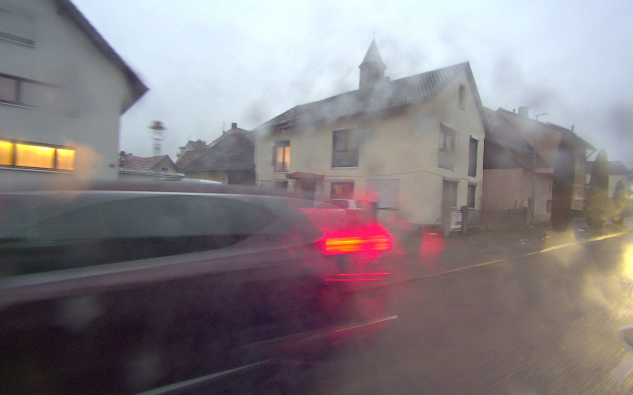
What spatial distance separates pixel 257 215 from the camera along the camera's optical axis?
93.8 inches

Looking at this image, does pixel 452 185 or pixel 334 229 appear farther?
pixel 452 185

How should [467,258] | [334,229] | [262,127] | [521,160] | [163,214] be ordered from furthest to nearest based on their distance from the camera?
[262,127] > [521,160] > [467,258] > [334,229] > [163,214]

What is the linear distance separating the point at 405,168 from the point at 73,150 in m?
16.5

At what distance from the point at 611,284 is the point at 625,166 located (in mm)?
50132

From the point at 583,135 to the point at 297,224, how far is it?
16341 millimetres

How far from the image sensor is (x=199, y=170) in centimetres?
3024

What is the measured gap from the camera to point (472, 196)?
19.9 meters

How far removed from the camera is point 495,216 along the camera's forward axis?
16809 millimetres

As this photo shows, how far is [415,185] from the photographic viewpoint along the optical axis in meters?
15.7

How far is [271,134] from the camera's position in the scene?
24.1 metres

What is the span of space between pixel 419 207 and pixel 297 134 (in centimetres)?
906

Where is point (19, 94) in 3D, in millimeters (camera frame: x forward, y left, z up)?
(14825, 13690, 4627)

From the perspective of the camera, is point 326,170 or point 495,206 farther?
point 495,206

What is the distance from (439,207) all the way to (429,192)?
134 cm

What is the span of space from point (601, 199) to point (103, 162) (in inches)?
1025

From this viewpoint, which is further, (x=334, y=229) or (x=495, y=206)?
(x=495, y=206)

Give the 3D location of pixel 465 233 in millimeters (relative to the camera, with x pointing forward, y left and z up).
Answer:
(13576, -6120, -1374)

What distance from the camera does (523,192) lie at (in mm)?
20297

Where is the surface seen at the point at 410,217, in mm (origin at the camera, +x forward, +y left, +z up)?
(15809, -4458, -842)

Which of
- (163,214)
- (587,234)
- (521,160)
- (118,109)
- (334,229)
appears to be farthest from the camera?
(521,160)

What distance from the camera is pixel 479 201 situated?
2133cm

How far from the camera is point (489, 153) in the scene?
833 inches
